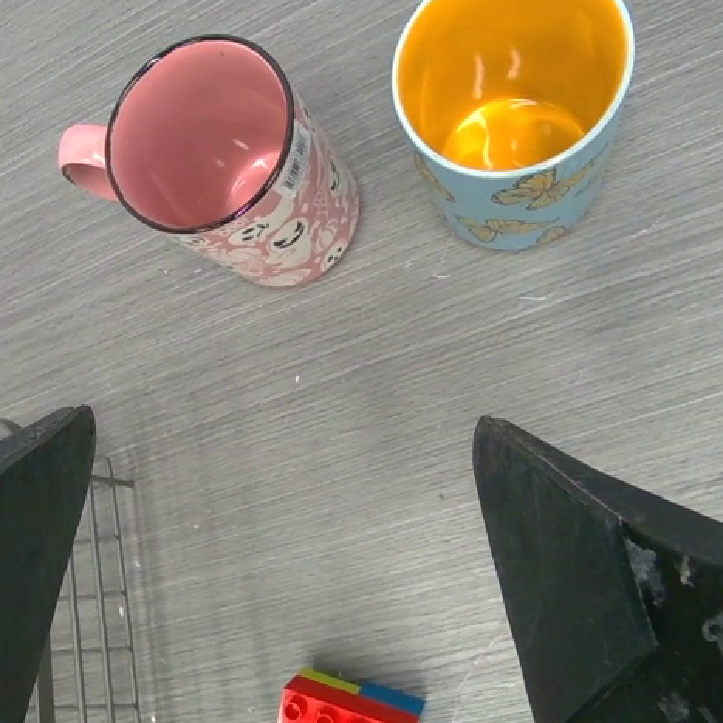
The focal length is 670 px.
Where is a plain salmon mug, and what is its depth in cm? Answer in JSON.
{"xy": [212, 158], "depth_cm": 33.8}
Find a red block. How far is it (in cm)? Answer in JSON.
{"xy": [308, 692], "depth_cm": 31.8}
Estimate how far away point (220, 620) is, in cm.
37.3
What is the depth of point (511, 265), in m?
0.342
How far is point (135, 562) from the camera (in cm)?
39.5
